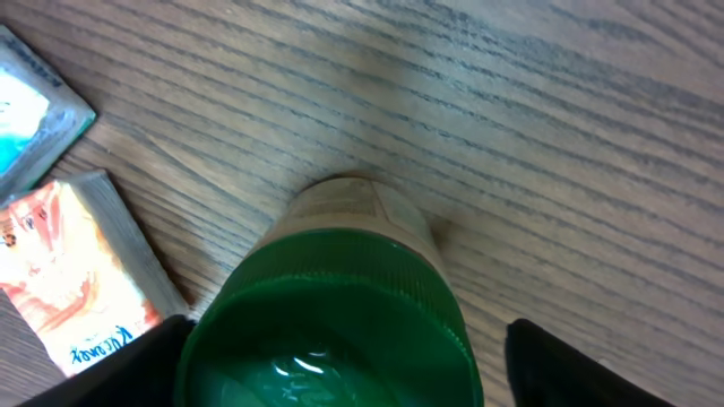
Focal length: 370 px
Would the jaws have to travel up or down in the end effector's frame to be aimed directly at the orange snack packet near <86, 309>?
down

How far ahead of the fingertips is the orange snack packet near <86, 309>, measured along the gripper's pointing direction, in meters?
0.039

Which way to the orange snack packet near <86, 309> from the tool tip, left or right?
left

